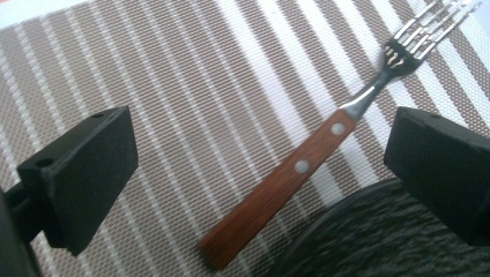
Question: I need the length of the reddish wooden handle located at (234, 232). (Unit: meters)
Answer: Looks like 0.100 m.

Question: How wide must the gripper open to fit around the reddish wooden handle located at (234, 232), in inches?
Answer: 0.6 in

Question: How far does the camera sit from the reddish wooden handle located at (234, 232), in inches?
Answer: The camera is 4.5 in from the reddish wooden handle located at (234, 232).

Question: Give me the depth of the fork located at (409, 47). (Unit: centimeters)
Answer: Estimated at 15.0 cm.

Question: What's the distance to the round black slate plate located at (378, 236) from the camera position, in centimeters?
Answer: Around 11.2 cm.

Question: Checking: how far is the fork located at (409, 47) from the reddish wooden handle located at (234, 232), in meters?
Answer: Roughly 0.148 m in a straight line.

